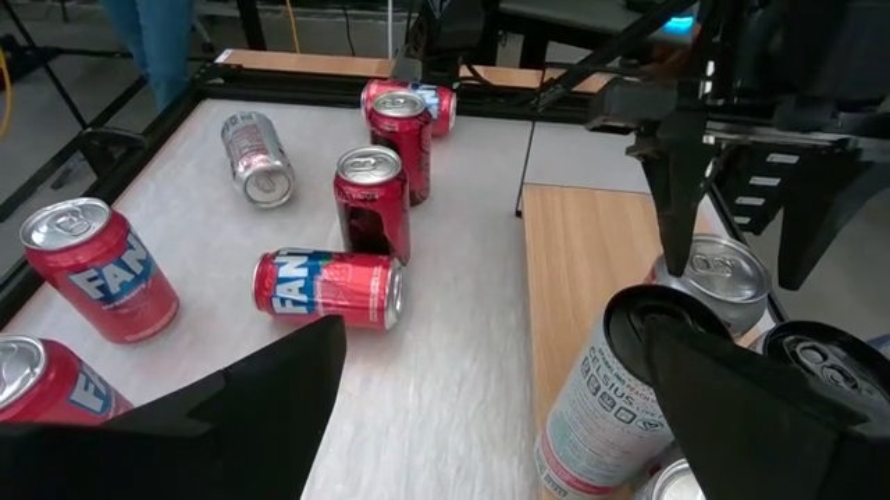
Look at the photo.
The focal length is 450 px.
The forward distance from the fingertips along the gripper's axis to the silver Diet Coke can seen at (604, 435) is 3 in.
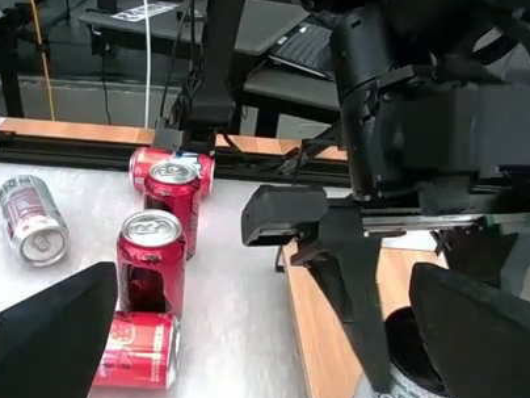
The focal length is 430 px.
The forward distance from the fingertips along the gripper's axis to the can seen at (38, 231) is 13 in.
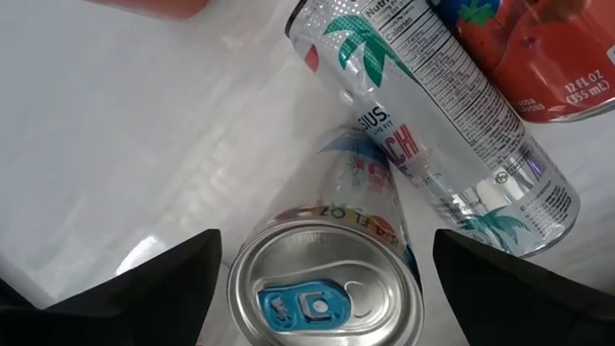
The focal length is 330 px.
The forward distance from the fingertips along the gripper's axis to the slim can seen at (377, 46) is 2 in.
